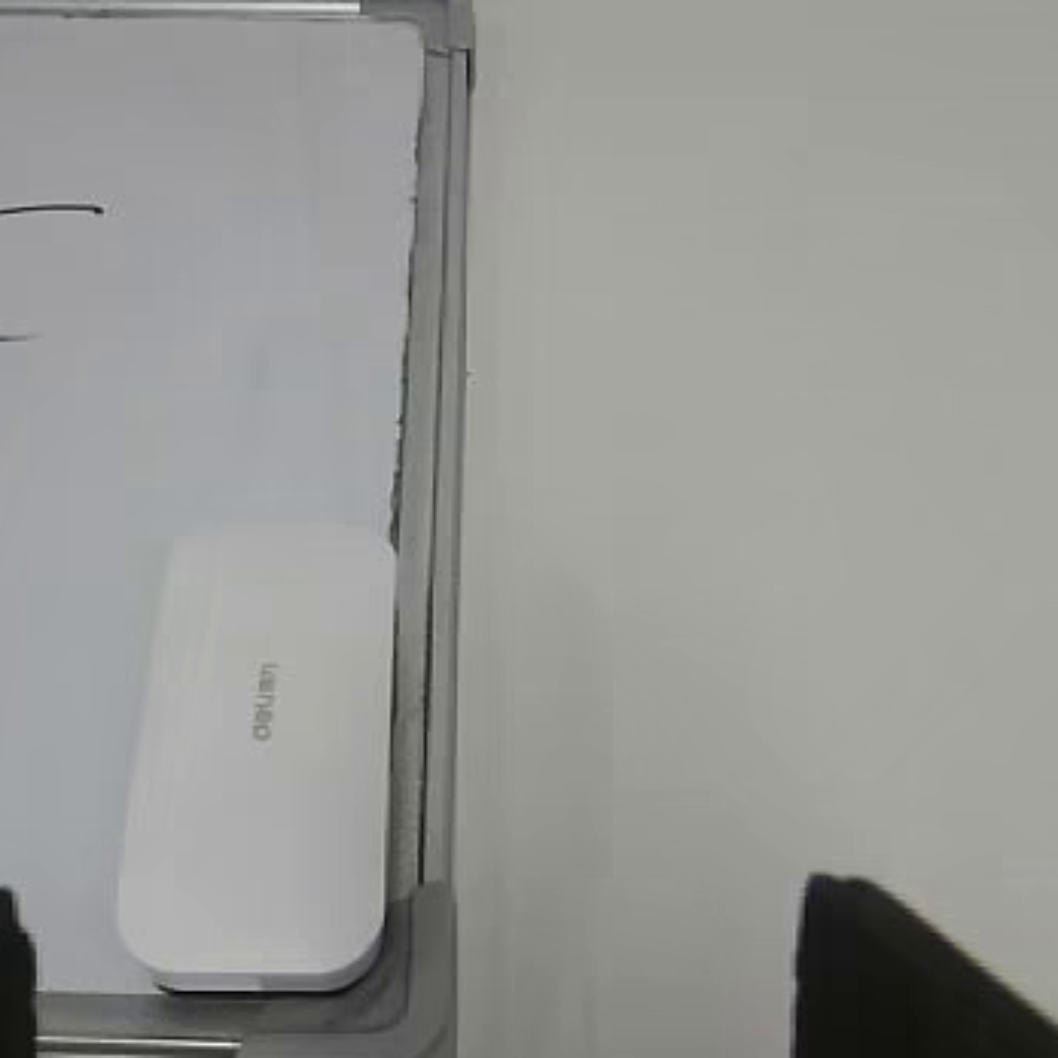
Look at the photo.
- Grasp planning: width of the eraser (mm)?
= 61
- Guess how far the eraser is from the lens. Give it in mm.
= 352
